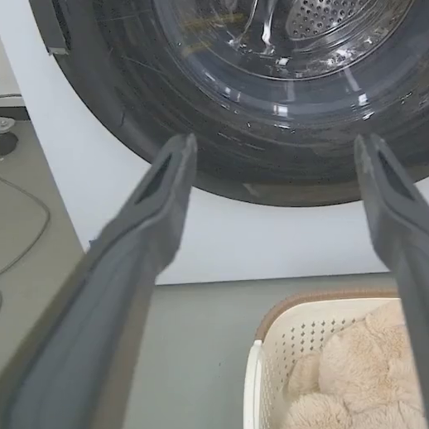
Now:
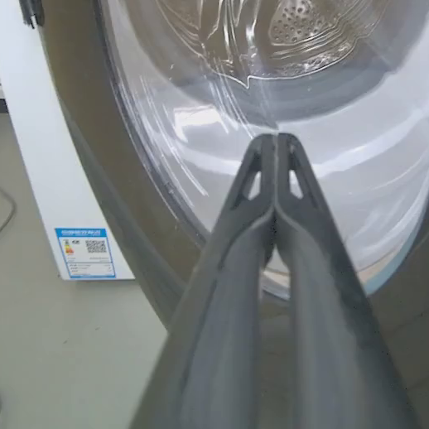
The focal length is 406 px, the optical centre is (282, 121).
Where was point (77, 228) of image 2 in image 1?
hidden
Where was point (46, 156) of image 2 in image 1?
[75, 174]
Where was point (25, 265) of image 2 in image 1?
[62, 273]
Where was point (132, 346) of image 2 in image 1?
[171, 352]
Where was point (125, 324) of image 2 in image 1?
[162, 330]
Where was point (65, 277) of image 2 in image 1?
hidden
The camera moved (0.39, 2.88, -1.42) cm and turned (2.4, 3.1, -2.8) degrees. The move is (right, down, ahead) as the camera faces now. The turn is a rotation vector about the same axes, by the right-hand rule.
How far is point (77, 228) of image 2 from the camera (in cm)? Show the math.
Match in image 1: hidden, so can't triangulate
Estimated depth: about 55.8 cm
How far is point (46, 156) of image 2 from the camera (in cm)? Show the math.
Match in image 1: (75, 174)
Lens distortion: small
Without the rotation = (75, 174) rotated by (-2.4, -3.1, 2.8) degrees = (42, 182)
Disparity in y = 182 - 156 = 26 px
Pixels from centre = 182 - 121 = 61 px
Depth = (focal length * move down - pixels from centre * move ahead) / disparity = (406 * 2.88 - 61 * (-1.42)) / 26 = (1169.28 - (-86.62)) / 26 = 1255.9 / 26 = 48.3 cm
